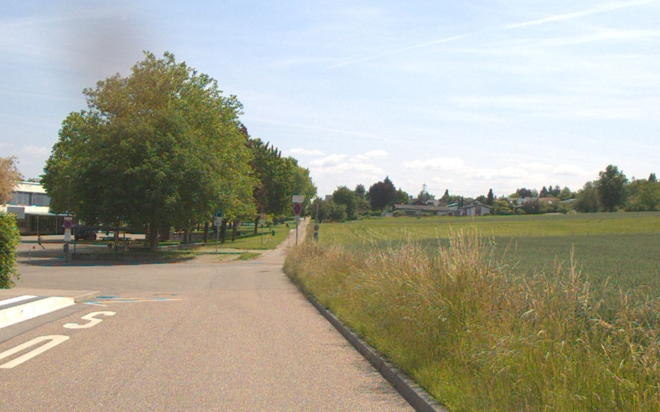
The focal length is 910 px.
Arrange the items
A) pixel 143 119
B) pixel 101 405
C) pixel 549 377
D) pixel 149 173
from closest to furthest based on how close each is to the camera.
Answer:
pixel 549 377
pixel 101 405
pixel 149 173
pixel 143 119

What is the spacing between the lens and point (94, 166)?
219 ft

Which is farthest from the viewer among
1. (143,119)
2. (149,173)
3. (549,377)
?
(143,119)

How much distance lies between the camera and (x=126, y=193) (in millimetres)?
65027

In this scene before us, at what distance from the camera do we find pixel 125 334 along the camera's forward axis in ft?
48.2

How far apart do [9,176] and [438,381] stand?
22.3m

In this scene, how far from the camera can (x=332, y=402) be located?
879 centimetres

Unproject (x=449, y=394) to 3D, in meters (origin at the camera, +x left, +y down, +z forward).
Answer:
(-1.06, 1.59, 8.05)

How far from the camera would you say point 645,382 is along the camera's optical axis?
542 cm

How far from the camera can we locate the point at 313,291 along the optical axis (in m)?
24.8

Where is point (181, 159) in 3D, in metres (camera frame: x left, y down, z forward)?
(10.79, -3.22, 65.52)

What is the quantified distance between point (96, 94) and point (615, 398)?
77271mm

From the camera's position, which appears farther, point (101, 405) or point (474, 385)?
point (101, 405)

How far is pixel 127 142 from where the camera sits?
65.9 metres

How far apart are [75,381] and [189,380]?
122 centimetres

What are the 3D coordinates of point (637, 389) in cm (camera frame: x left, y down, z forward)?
(-173, 99, 519)

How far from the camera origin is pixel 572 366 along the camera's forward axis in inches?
246

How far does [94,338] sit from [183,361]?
10.3 feet

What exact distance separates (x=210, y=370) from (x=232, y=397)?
188 cm

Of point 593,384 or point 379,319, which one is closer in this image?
point 593,384

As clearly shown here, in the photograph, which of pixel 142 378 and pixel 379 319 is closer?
pixel 142 378

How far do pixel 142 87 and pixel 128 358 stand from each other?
70.3 meters

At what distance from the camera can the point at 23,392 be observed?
28.7 feet
